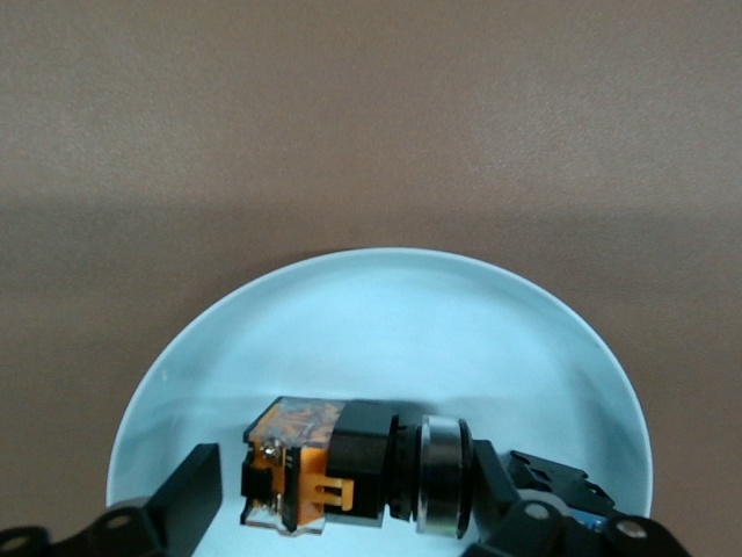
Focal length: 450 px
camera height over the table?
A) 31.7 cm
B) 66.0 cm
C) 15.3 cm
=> C
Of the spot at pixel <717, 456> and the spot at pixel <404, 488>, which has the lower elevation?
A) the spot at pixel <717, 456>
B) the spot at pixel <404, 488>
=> A
